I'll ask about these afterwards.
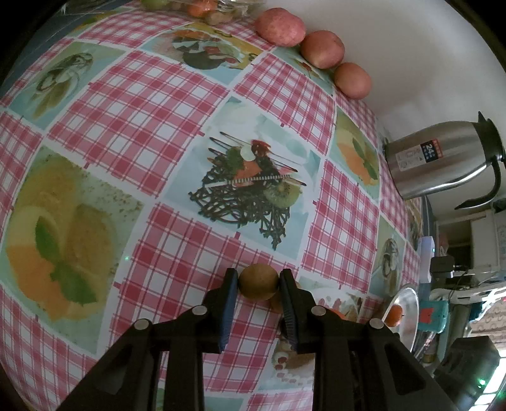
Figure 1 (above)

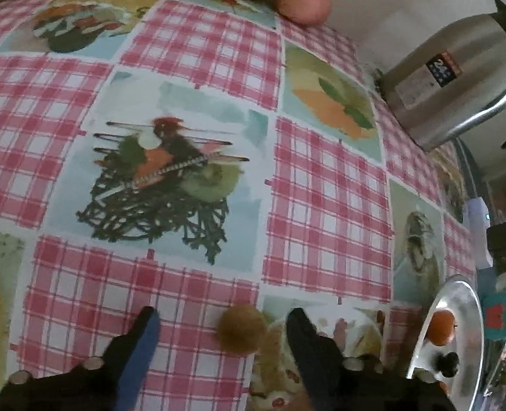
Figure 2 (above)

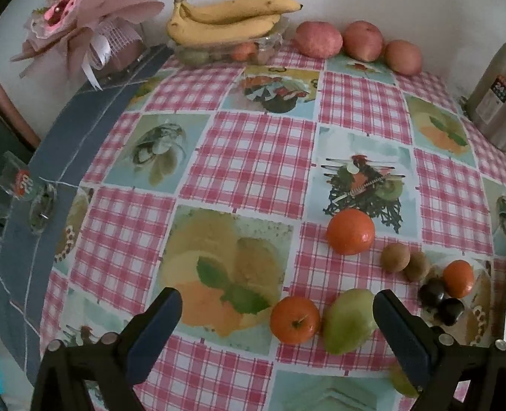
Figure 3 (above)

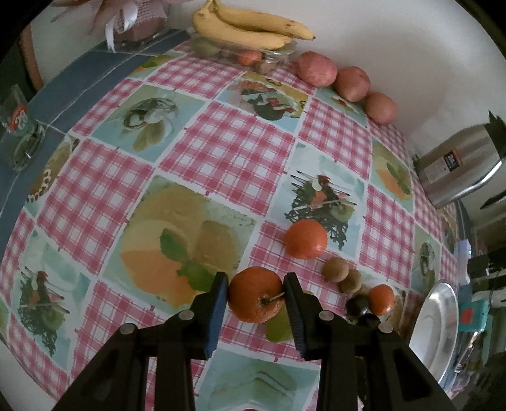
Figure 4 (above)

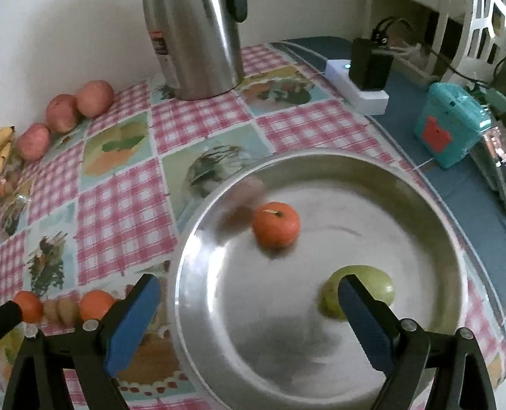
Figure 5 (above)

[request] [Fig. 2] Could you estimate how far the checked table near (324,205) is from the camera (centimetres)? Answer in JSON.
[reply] {"answer_cm": 18.1}
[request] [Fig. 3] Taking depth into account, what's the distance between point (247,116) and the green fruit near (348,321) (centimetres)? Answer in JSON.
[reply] {"answer_cm": 23.6}
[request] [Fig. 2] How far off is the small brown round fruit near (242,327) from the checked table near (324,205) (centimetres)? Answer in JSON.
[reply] {"answer_cm": 10.5}
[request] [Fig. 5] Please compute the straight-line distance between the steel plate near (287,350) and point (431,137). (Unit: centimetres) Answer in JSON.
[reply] {"answer_cm": 28.0}
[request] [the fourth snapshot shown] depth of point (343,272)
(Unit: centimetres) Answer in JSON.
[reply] {"answer_cm": 17.3}
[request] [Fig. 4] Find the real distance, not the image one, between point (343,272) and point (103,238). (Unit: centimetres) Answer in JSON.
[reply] {"answer_cm": 23.3}
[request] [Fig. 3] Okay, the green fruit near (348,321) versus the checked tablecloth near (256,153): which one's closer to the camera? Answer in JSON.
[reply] {"answer": "green fruit"}
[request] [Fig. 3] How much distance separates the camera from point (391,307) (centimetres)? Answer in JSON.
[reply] {"answer_cm": 7.8}
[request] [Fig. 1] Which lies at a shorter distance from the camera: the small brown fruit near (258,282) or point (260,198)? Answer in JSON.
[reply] {"answer": "small brown fruit near (258,282)"}
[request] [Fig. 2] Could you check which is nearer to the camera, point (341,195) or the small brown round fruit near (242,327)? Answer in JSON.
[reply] {"answer": "small brown round fruit near (242,327)"}
